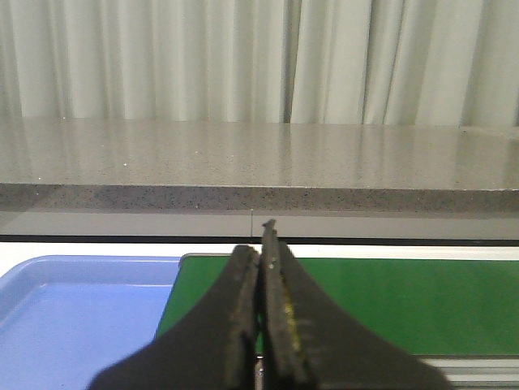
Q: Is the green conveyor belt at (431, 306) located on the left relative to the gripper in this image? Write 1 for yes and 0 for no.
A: 0
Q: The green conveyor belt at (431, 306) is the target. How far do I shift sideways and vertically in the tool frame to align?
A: Go 0.156 metres right and 0.160 metres down.
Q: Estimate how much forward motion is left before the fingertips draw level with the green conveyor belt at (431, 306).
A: Still 0.197 metres.
